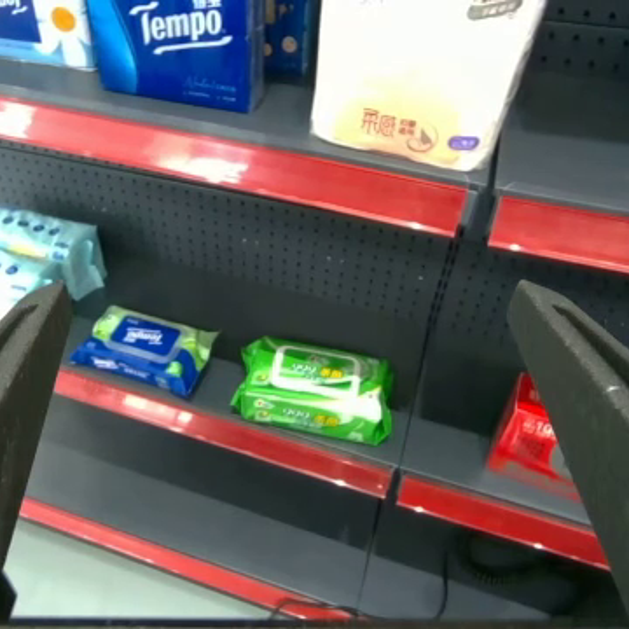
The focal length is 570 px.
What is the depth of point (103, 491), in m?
1.024
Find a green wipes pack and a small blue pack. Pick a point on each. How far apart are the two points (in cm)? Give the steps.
Green wipes pack: pixel (315, 388), depth ≈ 69.4 cm
Small blue pack: pixel (144, 343), depth ≈ 76.6 cm
Gap across the image ≈ 22.8 cm
Depth gap = 76.6 − 69.4 = 7.2 cm
Distance = √(gap across the image² + depth gap²) = √(22.8² + 7.2²) = 23.9 cm
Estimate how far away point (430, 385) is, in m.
0.780
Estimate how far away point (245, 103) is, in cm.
50.6
